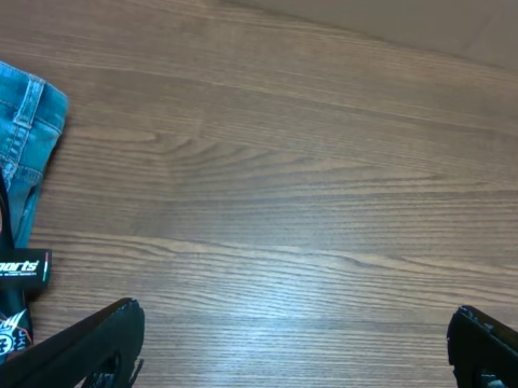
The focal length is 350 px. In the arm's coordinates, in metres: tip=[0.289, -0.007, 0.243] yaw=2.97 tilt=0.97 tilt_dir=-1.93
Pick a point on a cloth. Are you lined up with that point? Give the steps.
Cloth: pixel (21, 106)
Where the gripper would land, going straight down: (221, 359)
Offset right in the image ≈ -0.199 m
Offset up in the image ≈ 0.192 m
Image right, in the arm's axes = (cos(yaw), sin(yaw)) = (cos(2.97), sin(2.97)) = (-0.985, 0.171)
Image up, in the arm's axes = (-sin(yaw), cos(yaw)) = (-0.171, -0.985)
Move = offset right × image right + offset up × image up = -0.199 × (-0.985, 0.171) + 0.192 × (-0.171, -0.985) = (0.163, -0.223) m
New position = tip + move = (0.289, -0.007) + (0.163, -0.223) = (0.452, -0.230) m
Length of the move = √(0.163² + (-0.223)²) = 0.276 m
Lined up (within 0.02 m)? 0.276 ≥ 0.02, so no
